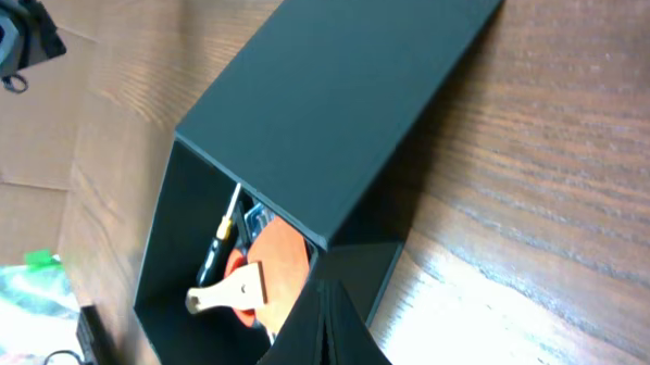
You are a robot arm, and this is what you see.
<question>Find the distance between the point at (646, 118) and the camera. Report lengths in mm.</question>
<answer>approximately 160 mm</answer>
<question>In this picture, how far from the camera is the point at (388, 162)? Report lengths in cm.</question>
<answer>approximately 18.3 cm</answer>
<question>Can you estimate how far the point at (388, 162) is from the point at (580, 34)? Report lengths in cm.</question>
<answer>approximately 11.9 cm</answer>
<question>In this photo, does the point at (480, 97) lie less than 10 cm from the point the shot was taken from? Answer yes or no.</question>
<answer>no</answer>
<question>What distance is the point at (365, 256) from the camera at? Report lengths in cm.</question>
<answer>approximately 21.1 cm</answer>
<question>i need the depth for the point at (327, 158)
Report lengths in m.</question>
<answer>approximately 0.202 m</answer>
